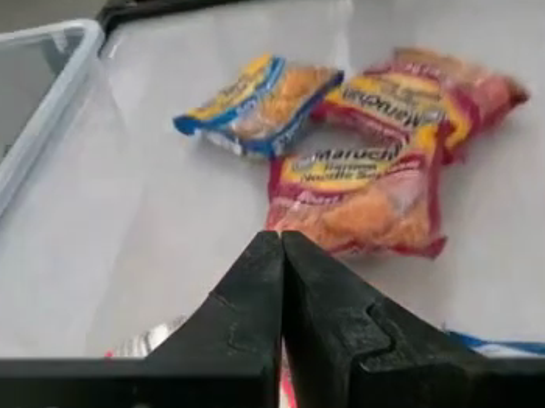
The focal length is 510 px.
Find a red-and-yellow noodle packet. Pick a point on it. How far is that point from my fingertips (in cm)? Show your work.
Where the fingertips would meet: at (289, 257), depth ≈ 11.0 cm
Red-and-yellow noodle packet: at (354, 195), depth ≈ 31.4 cm
Forward = object depth − fingertip depth = 31.4 − 11.0 = 20.4 cm
Right of the fingertips ≈ 6.0 cm
Down from the fingertips ≈ -0.3 cm
Distance = √(forward² + right² + down²) = √(20.4² + 6.0² + (-0.3)²) = 21.3 cm
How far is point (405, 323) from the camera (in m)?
0.065
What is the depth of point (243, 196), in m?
0.423
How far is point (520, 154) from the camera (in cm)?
37.7
